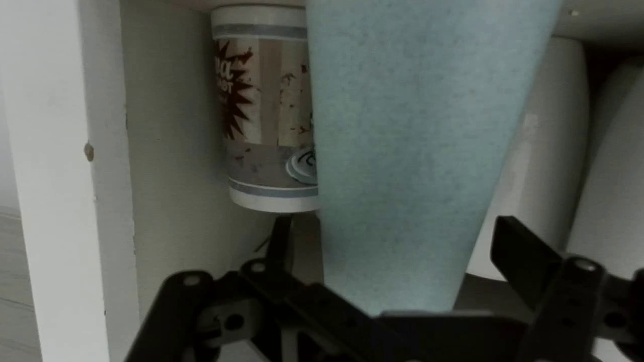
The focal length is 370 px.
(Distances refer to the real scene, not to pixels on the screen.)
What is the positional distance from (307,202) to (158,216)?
3.25 inches

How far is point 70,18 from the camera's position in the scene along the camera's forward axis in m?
0.13

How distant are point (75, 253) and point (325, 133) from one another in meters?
0.12

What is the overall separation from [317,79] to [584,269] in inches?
4.08

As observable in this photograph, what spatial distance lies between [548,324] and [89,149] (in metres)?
0.16

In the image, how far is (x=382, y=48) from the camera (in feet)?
0.36

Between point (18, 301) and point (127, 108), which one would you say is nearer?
point (127, 108)

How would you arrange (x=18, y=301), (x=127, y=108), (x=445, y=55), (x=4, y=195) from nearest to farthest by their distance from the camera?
(x=445, y=55)
(x=127, y=108)
(x=18, y=301)
(x=4, y=195)

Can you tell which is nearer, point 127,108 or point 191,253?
point 127,108

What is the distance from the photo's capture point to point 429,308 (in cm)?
16.0

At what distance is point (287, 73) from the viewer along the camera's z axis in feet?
0.64

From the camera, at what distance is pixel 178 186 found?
213 millimetres

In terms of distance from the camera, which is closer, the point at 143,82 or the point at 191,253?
the point at 143,82

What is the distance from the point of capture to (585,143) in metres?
0.22

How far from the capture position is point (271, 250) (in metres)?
0.13

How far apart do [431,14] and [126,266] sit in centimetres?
16.1

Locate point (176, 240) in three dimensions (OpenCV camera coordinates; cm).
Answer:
(-8.4, 3.4, 21.3)

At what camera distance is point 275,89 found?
19.7cm

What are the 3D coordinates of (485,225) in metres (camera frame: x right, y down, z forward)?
(0.099, 0.027, 0.224)

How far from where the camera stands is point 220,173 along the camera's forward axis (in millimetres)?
263

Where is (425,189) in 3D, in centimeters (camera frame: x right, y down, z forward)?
(3.6, 0.3, 13.0)

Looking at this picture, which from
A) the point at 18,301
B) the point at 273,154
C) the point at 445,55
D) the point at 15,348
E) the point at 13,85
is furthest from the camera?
the point at 18,301

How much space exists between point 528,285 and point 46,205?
189mm
